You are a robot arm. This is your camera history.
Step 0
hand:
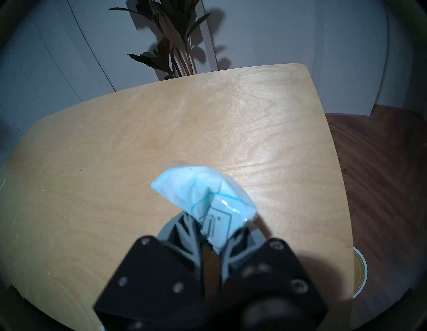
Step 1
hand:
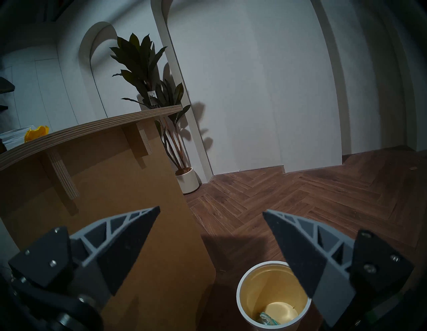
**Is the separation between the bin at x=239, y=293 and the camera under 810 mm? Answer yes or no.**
Yes.

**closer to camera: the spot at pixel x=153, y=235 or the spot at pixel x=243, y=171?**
spot at pixel x=153, y=235

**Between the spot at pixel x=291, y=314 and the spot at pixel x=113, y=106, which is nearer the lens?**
spot at pixel x=291, y=314

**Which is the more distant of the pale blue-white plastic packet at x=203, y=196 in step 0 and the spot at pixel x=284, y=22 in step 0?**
spot at pixel x=284, y=22 in step 0

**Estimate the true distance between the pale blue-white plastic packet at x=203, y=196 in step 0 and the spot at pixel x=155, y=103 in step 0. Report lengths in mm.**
255

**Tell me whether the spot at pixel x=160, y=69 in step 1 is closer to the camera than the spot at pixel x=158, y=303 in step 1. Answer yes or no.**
No.

